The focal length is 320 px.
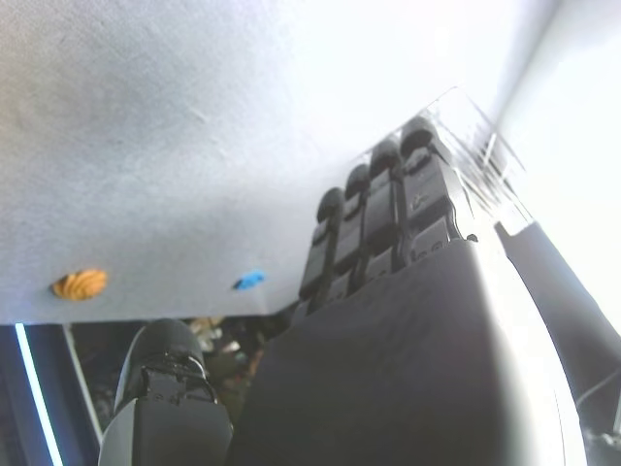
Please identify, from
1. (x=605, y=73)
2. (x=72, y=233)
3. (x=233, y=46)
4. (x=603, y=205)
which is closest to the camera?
(x=233, y=46)

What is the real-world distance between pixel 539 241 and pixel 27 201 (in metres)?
0.714

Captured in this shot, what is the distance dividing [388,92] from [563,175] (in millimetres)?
333

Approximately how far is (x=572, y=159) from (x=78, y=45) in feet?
1.714

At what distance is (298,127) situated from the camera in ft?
0.861

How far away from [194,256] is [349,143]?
0.708ft

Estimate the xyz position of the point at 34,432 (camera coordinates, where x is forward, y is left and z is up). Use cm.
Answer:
(42.8, 41.3, -25.6)

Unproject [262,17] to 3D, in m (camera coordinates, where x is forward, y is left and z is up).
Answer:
(0.168, 0.037, 0.122)

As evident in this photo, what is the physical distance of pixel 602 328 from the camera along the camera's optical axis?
569 millimetres

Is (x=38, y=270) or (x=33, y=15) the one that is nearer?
(x=33, y=15)

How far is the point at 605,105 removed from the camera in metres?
0.338

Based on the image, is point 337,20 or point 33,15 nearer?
point 33,15

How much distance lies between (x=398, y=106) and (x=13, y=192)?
30.2cm

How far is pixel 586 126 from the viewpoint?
0.376 m

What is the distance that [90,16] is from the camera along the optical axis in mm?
128

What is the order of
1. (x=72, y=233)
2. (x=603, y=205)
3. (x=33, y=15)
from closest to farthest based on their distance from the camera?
(x=33, y=15)
(x=72, y=233)
(x=603, y=205)

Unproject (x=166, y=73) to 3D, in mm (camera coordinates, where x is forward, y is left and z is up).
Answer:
(167, 87, 92)

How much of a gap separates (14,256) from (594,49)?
0.533 meters

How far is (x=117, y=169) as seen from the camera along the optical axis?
0.205m

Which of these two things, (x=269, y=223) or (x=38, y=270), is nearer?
(x=38, y=270)

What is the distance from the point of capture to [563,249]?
557mm

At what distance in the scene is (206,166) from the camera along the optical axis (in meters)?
0.245

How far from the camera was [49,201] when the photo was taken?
0.197 metres
